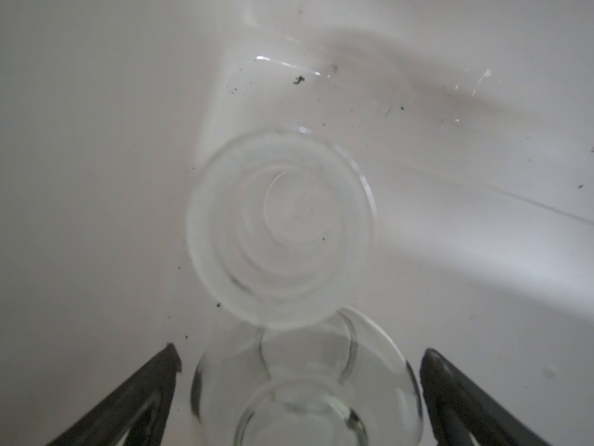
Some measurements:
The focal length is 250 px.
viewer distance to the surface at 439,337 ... 12.4 centimetres
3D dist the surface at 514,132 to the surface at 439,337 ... 9.5 centimetres
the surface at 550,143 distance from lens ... 10.9 centimetres
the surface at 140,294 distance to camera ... 13.8 centimetres
